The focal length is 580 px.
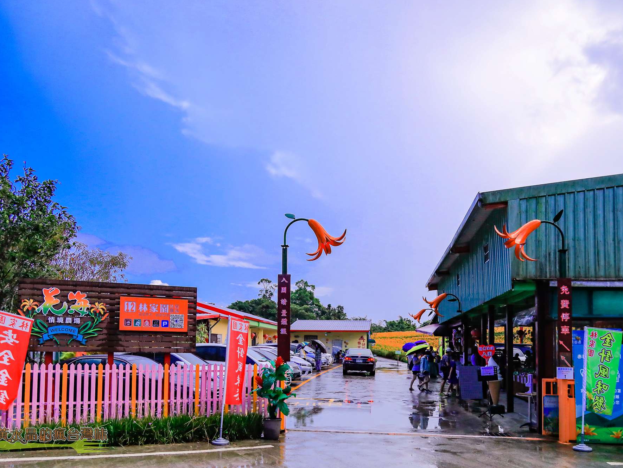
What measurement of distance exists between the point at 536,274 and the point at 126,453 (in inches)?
355

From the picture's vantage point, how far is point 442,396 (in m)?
19.4

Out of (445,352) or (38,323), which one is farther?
(445,352)

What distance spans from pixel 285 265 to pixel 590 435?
6.36m

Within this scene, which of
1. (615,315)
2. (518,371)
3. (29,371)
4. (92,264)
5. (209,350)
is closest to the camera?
(29,371)

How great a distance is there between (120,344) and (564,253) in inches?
358

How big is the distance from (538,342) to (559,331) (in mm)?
926

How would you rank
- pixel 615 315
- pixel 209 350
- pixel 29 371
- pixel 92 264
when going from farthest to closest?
pixel 92 264, pixel 209 350, pixel 615 315, pixel 29 371

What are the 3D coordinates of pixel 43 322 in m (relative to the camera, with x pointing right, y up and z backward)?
(-5.16, -1.71, -11.00)

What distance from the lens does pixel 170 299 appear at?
1171 cm

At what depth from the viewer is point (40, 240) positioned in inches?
482

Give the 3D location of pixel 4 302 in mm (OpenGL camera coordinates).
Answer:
(-6507, -1452, -12110)

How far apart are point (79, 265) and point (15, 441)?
879 inches

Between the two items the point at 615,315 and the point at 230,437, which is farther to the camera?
the point at 615,315

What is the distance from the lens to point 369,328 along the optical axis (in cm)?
5087

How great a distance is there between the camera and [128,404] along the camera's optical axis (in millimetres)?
10018

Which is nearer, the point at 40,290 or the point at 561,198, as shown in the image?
the point at 40,290

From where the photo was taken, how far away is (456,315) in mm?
25035

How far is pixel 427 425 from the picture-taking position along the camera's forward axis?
40.9 ft

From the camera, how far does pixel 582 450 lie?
32.1 ft

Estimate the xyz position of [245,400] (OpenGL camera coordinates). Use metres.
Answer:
(-1.22, -3.07, -10.65)

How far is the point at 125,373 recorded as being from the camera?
1045 cm

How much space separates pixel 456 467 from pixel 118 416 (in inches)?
222
